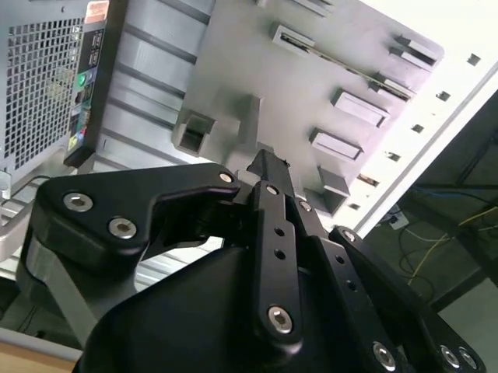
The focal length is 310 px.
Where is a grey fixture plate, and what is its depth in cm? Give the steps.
Location: (239, 65)
Edge pixels: (200, 52), (397, 118)
Size in pixels = sqrt((397 - 200)^2 + (118 - 52)^2) = 208 px
Real size ≈ 21.5 cm
Distance from the camera = focal length * real size / size in pixels = 310 * 21.5 / 208 = 32.0 cm
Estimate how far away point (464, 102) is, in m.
0.32
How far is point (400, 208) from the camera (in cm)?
134.4
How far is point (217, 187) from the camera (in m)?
0.11
